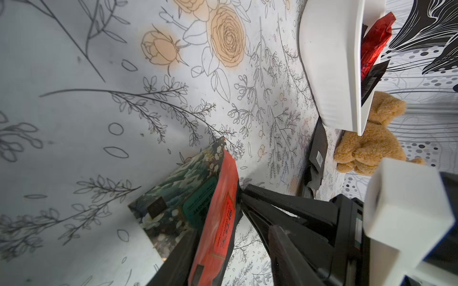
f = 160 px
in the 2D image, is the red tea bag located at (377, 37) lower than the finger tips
No
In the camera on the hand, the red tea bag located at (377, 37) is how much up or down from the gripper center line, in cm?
Up 11.3 cm
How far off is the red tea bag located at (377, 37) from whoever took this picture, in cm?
23.4 cm
